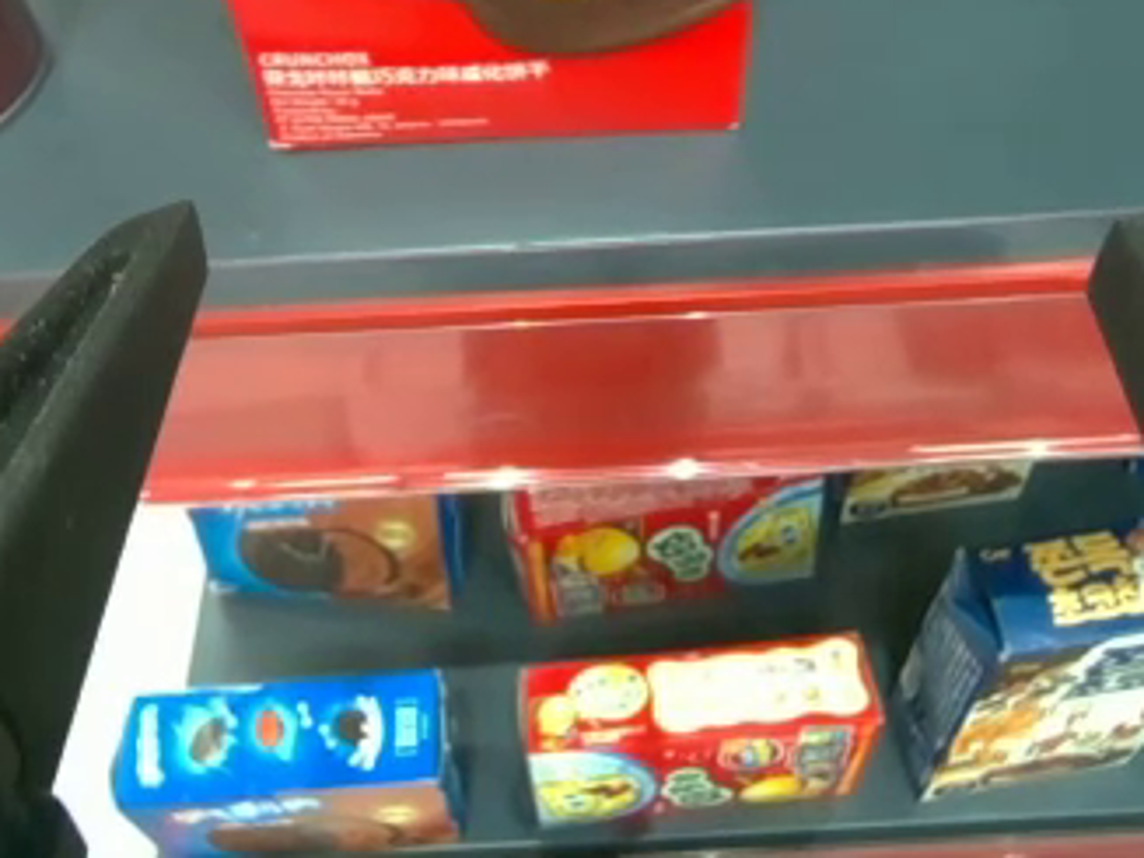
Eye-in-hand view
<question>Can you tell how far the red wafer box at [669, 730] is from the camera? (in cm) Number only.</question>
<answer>46.2</answer>
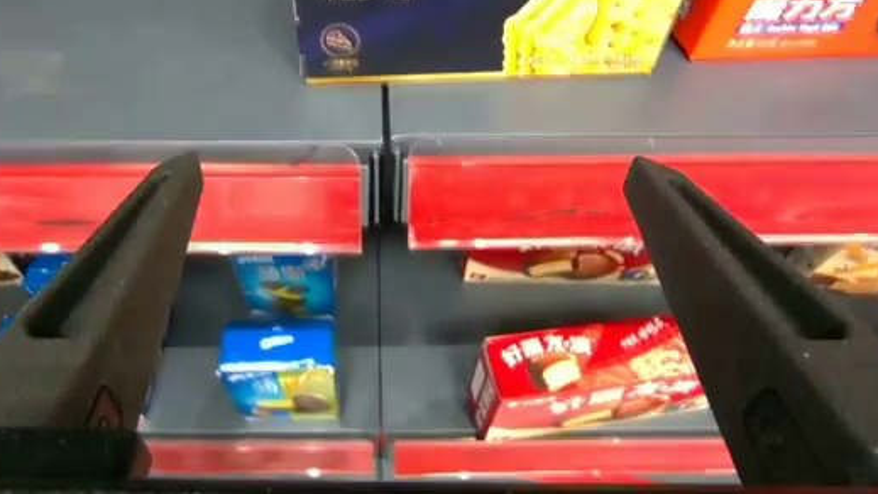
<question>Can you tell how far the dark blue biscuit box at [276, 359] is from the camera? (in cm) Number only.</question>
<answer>46.8</answer>
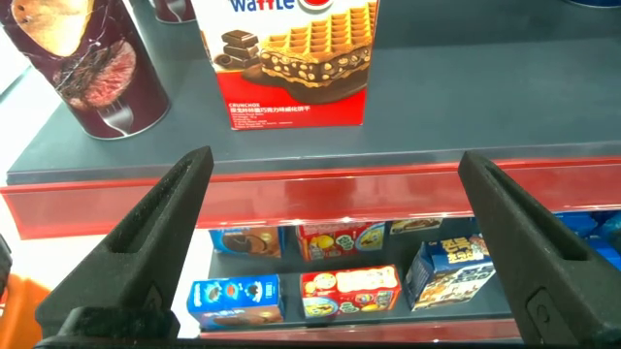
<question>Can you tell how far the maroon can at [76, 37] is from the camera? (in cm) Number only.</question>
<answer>17.9</answer>
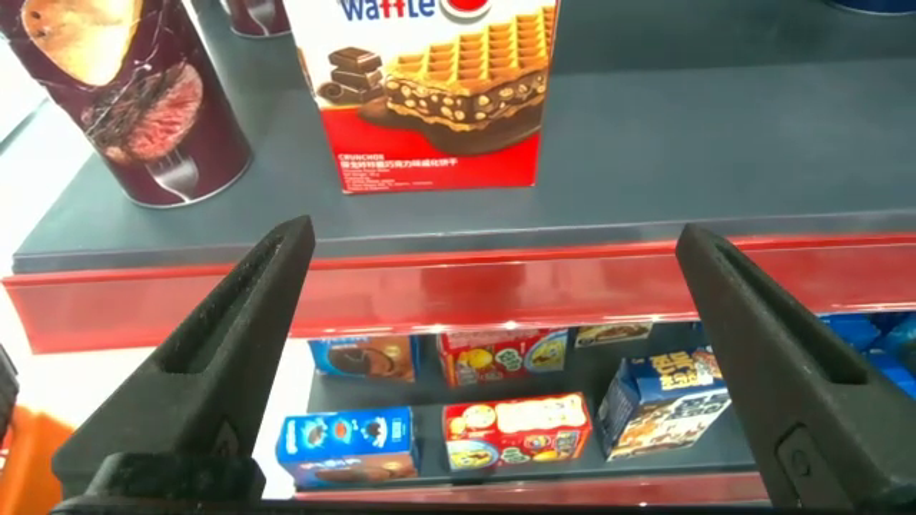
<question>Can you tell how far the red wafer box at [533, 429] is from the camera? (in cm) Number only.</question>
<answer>46.2</answer>
